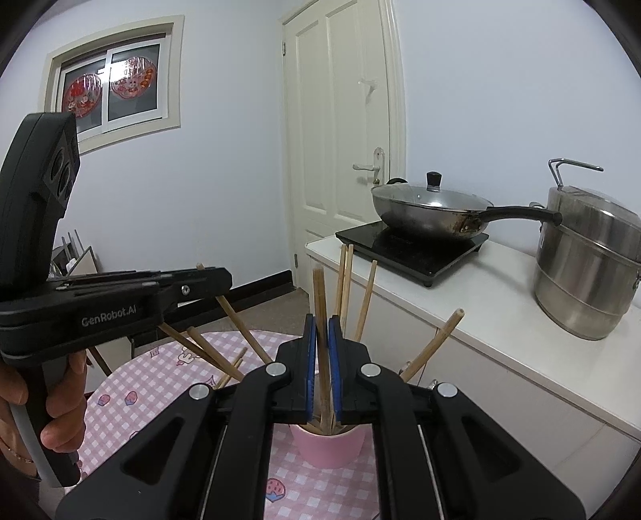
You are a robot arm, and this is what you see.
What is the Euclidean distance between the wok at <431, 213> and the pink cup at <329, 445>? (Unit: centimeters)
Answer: 42.7
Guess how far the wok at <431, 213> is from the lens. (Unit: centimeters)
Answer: 44.4
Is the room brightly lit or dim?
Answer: The room is fairly brightly lit, with soft, even light on the white walls.
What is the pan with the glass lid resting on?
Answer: It is resting on a flat black cooktop on the white counter.
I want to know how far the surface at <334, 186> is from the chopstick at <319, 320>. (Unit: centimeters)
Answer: 118.9
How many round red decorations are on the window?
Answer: Two
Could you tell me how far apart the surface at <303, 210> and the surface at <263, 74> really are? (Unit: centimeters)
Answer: 99.4
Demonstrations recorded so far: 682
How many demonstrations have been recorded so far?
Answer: 682 demonstrations
